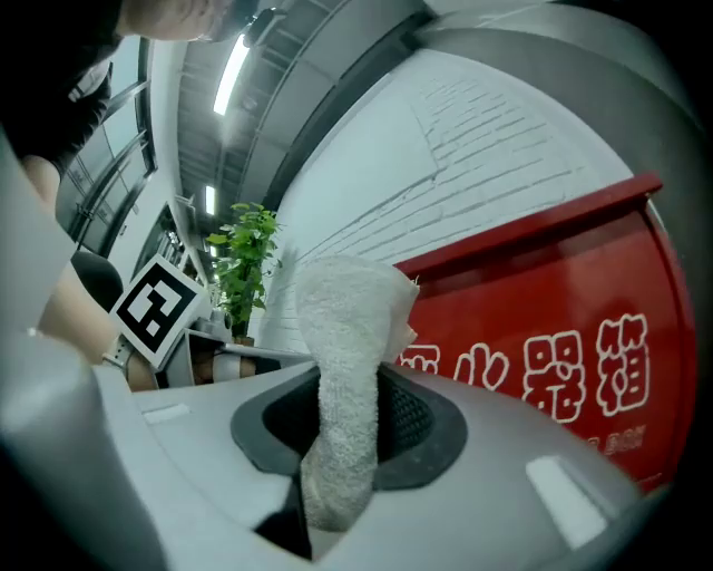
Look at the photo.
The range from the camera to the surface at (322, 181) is 4 feet.
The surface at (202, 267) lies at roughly 17 feet from the camera.
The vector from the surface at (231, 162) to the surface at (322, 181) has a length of 9 feet.
